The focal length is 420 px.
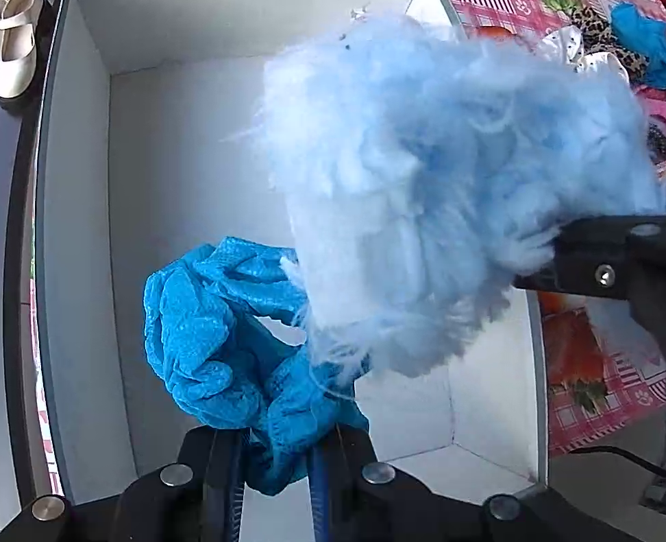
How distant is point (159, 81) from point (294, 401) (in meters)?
0.246

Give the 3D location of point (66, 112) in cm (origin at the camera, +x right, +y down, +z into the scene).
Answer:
(-12.3, -7.7, 15.9)

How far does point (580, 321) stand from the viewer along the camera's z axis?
11.56 inches

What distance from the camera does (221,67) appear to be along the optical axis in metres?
0.254

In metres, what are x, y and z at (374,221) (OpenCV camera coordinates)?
(0.007, -0.008, 0.067)

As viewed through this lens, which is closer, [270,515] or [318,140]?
[318,140]

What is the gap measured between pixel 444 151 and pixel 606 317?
0.063m

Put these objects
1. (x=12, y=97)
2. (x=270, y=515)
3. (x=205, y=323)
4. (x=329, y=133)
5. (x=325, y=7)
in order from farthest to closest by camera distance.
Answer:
(x=12, y=97) → (x=325, y=7) → (x=270, y=515) → (x=205, y=323) → (x=329, y=133)

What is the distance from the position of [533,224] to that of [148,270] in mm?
211

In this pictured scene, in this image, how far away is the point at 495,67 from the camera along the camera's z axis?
2.96 inches

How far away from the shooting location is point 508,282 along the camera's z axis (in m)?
0.080

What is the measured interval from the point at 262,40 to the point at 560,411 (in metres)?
0.333

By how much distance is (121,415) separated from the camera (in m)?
0.202

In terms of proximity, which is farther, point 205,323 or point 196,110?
point 196,110

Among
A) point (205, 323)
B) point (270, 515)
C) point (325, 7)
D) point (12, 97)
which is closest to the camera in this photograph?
point (205, 323)

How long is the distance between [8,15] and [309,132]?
82.0cm

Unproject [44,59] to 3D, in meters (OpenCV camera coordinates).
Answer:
(-0.501, -0.395, 0.557)

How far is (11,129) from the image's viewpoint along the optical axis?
1.772 ft

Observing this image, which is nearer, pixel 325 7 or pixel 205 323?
pixel 205 323

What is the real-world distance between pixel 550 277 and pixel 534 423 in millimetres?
113

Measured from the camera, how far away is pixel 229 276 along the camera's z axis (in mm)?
99

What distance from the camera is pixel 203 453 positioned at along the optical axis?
0.081 metres

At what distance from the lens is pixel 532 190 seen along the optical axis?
77 millimetres
